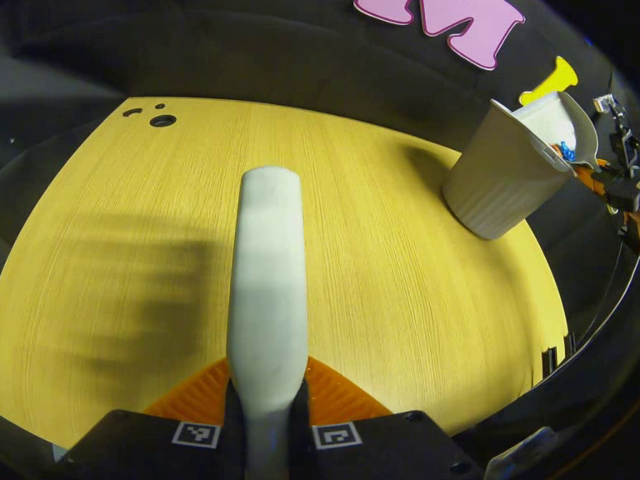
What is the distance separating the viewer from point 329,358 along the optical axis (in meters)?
0.26

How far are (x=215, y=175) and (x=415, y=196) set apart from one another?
0.35 metres

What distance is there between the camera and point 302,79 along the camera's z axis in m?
0.46

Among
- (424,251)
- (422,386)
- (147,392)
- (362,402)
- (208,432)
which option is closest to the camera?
(208,432)

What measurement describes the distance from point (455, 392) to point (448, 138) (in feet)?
2.18

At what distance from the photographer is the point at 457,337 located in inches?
12.77

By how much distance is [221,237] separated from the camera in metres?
0.30

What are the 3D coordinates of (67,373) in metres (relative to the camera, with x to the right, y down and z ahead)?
(-0.244, 0.162, 0.143)

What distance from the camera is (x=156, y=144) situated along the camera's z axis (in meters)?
0.36

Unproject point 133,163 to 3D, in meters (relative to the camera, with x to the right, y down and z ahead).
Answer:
(-0.284, -0.139, 0.326)

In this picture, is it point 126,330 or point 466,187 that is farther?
point 466,187

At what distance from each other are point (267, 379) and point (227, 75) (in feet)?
1.91

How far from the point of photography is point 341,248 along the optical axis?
0.35 meters

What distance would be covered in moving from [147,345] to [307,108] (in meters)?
0.59

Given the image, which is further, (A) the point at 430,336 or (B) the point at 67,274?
(A) the point at 430,336

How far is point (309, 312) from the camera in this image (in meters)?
0.29

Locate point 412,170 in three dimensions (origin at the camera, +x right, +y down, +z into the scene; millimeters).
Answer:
(201, -163, 528)

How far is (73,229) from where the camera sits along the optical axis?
23.2 cm

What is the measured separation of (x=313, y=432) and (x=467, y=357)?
34.5cm

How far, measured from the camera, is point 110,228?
256mm

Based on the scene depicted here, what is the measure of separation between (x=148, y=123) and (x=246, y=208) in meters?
0.45

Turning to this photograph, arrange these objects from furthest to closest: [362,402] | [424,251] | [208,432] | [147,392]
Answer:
1. [424,251]
2. [147,392]
3. [362,402]
4. [208,432]
